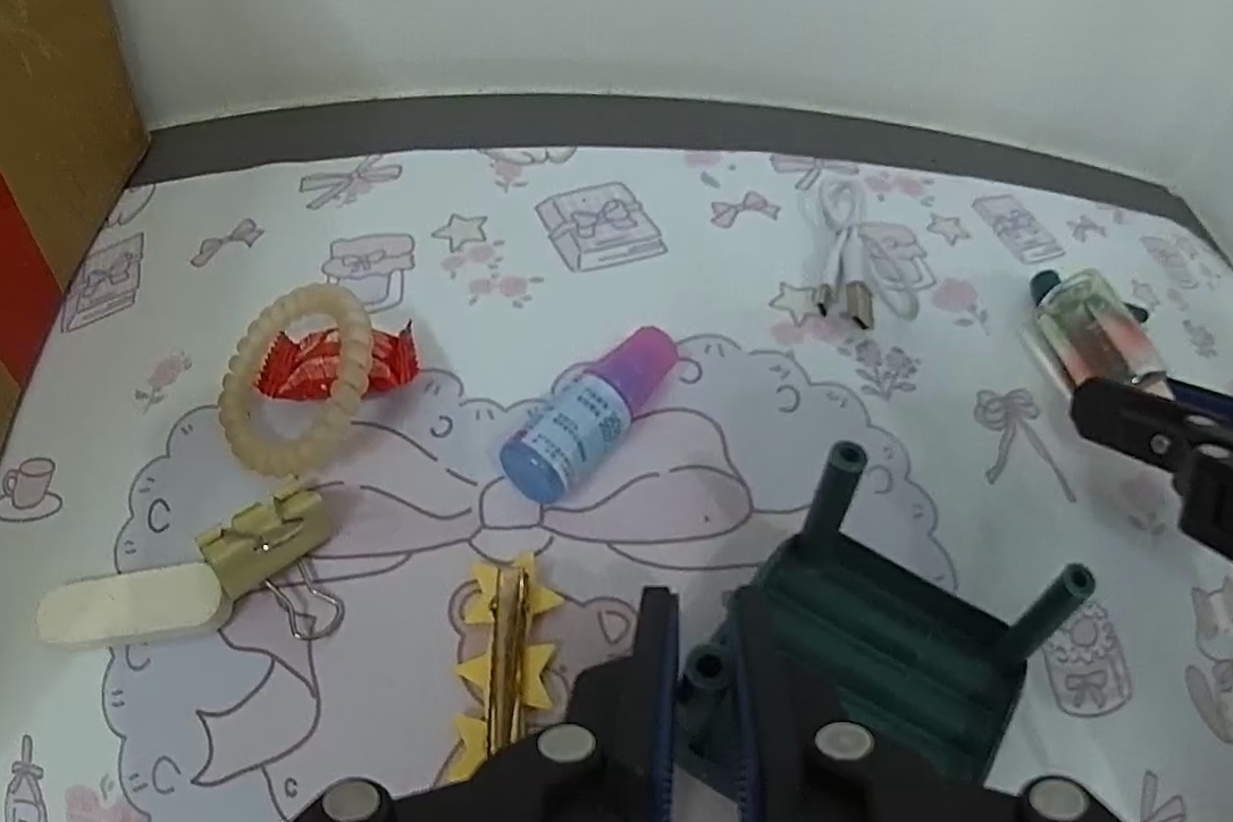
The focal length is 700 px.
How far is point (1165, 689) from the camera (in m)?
0.171
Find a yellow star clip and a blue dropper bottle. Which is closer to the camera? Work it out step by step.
Yellow star clip: pixel (505, 664), depth ≈ 14.3 cm
Blue dropper bottle: pixel (585, 414), depth ≈ 16.8 cm
Comparison: 14.3 < 16.8
Closer to the camera: yellow star clip
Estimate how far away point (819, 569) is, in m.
0.154
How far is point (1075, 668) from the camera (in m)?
0.171
